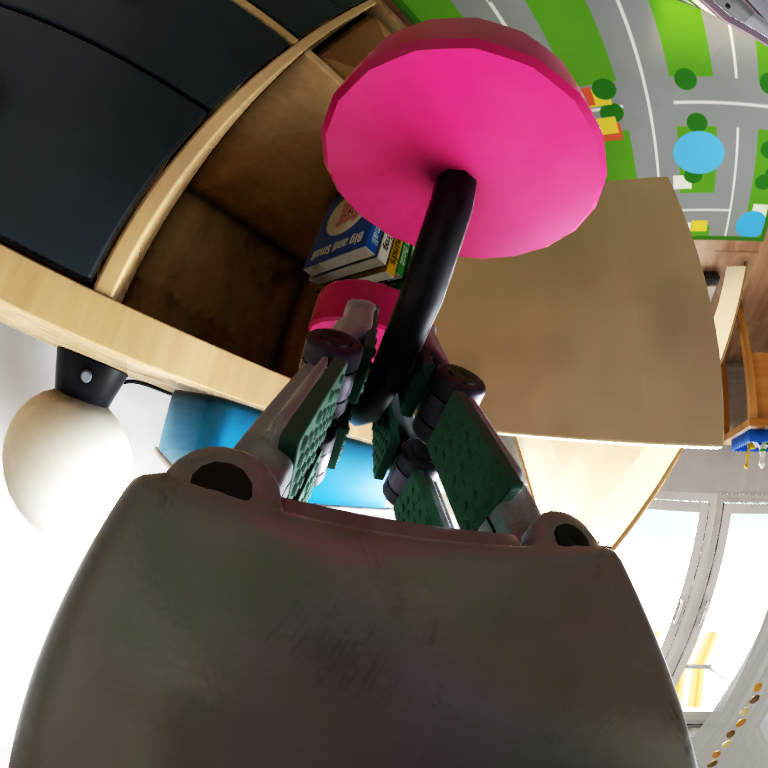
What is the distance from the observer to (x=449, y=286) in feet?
1.366

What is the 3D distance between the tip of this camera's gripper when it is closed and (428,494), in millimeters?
53

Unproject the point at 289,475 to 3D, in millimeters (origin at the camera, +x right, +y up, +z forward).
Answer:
(-16, -15, 52)

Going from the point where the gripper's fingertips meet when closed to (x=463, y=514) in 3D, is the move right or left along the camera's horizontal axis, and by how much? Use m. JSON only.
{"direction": "right", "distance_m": 0.022}

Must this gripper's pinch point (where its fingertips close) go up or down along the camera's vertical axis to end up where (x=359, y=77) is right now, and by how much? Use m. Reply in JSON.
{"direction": "up", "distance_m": 0.066}

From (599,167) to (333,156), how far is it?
71 mm

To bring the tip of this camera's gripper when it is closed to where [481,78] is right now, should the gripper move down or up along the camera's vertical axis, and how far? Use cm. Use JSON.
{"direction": "up", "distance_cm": 6.2}

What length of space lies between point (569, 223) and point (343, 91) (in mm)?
72

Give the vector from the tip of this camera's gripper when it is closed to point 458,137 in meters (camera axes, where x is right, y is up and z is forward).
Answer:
(0.022, 0.058, -0.067)

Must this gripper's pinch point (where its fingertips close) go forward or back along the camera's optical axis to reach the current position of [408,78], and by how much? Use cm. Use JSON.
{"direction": "back", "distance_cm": 8.1}

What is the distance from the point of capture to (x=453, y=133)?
0.061m

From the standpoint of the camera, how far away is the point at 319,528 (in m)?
0.035

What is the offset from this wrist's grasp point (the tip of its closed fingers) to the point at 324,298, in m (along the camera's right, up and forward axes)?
(-0.035, 0.054, 0.076)

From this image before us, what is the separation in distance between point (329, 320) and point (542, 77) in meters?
0.172

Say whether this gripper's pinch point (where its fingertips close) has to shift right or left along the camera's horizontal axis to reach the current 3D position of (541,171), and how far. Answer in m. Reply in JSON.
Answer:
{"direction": "right", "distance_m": 0.044}

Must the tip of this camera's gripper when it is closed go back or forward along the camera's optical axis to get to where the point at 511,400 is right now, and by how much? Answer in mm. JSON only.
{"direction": "forward", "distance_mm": 187}

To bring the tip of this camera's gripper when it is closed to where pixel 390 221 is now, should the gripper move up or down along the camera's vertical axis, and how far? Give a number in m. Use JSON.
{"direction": "up", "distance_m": 0.053}

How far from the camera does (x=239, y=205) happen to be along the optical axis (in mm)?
535

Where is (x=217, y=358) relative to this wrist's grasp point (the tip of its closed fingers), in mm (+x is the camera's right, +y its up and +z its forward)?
(-112, 16, 78)

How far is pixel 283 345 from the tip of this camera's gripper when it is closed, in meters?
0.596
